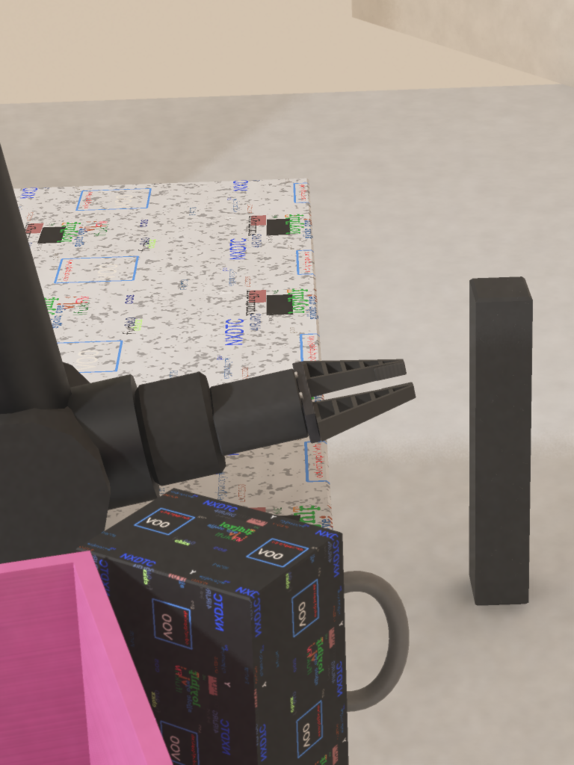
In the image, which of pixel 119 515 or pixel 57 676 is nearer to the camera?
pixel 57 676

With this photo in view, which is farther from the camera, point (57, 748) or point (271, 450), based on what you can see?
point (271, 450)

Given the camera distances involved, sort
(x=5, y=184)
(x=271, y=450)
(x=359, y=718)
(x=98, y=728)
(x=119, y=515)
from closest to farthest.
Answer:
(x=98, y=728) → (x=5, y=184) → (x=119, y=515) → (x=271, y=450) → (x=359, y=718)

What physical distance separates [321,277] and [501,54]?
70.24 inches

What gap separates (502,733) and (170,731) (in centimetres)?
154.7

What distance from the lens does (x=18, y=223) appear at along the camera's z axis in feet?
3.462

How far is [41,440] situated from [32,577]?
11.24 inches

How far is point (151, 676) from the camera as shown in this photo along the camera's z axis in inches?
31.59

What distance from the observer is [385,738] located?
229.9 cm

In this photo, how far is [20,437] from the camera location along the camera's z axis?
105.6cm

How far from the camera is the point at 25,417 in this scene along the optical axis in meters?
1.060

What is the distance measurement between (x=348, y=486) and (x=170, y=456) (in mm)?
1852

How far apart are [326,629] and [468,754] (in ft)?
4.919

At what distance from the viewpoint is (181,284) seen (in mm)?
1596

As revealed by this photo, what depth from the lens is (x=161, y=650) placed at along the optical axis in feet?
2.605

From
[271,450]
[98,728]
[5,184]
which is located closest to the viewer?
[98,728]

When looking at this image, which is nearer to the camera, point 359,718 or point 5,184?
point 5,184

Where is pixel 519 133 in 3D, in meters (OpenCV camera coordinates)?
(0.555, -0.596, 4.725)

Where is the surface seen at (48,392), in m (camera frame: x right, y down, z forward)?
(-0.130, 0.005, 1.078)

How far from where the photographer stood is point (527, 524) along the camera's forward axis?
2537 mm

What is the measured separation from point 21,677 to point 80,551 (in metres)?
0.056

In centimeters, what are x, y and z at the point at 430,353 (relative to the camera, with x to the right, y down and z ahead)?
(24.8, -5.0, 342.0)

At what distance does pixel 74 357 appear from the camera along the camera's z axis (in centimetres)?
145.4
